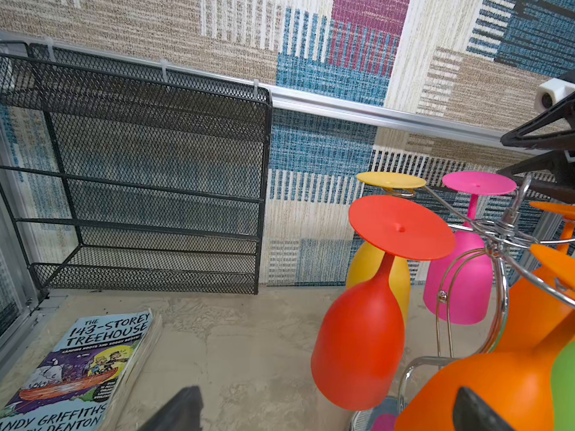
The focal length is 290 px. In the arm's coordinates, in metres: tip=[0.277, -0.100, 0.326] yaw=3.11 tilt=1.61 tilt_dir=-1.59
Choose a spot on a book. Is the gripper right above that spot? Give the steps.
Book: at (57, 420)
Spot straight below the gripper: below the picture
Offset right in the picture ≈ -0.265 m
Offset up in the picture ≈ 0.149 m
Picture right, in the arm's axes = (cos(yaw), sin(yaw)) = (cos(3.11), sin(3.11)) = (-1.000, 0.032)
Picture up, in the arm's axes = (-sin(yaw), cos(yaw)) = (-0.032, -1.000)
Move = offset right × picture right + offset up × picture up = -0.265 × (-1.000, 0.032) + 0.149 × (-0.032, -1.000) = (0.260, -0.157) m
New position = tip + move = (0.277, -0.100) + (0.260, -0.157) = (0.537, -0.257) m
Length of the move = √(0.260² + (-0.157)²) = 0.304 m
Lined up (within 0.02 m)? 0.304 ≥ 0.02, so no
